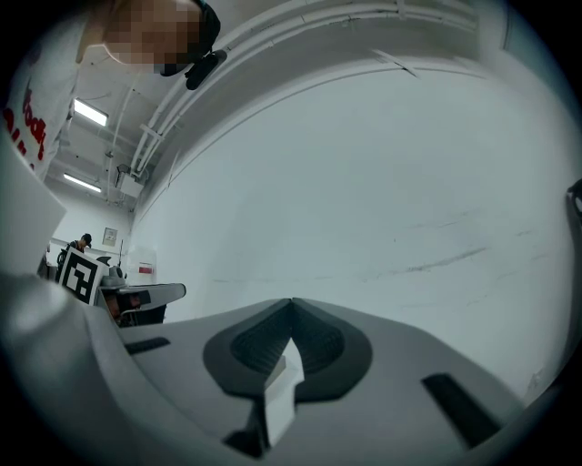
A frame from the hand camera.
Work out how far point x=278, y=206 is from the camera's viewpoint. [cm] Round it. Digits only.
50
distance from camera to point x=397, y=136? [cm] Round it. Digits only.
36
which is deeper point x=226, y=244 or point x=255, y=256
point x=226, y=244
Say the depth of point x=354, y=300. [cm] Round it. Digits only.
32
